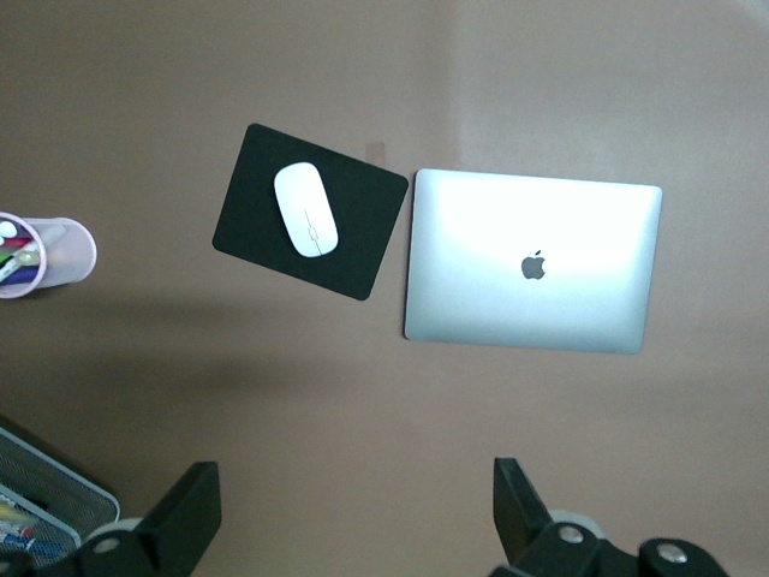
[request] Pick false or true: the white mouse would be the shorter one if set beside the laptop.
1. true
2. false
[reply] 1. true
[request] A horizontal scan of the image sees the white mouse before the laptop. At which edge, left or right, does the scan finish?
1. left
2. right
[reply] 2. right
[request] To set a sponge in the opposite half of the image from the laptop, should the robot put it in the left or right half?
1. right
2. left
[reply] 2. left
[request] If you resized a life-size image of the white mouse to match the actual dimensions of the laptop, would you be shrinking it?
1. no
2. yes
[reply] 1. no
